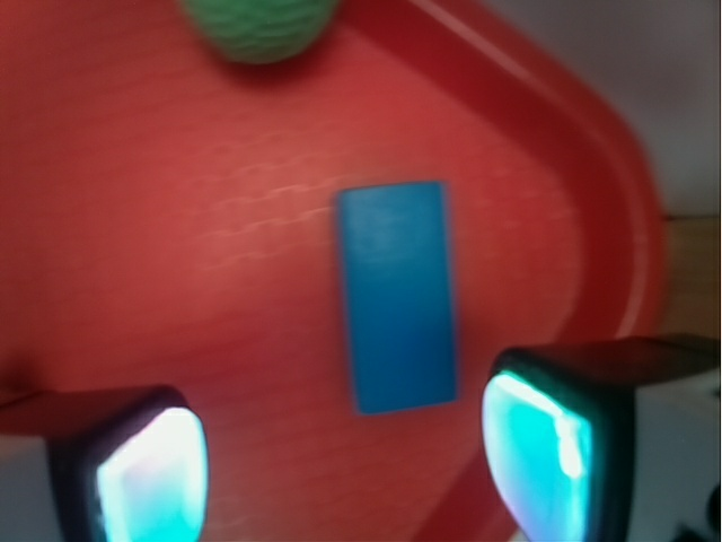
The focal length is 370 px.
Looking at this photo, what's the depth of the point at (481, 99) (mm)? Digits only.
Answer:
110
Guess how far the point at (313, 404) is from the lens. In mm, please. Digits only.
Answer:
116
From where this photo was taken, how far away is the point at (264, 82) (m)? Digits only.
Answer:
0.107
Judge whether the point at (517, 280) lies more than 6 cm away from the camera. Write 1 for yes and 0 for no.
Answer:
1
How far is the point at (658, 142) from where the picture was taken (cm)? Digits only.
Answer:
11.5
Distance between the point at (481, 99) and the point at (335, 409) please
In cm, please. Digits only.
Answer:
10.5
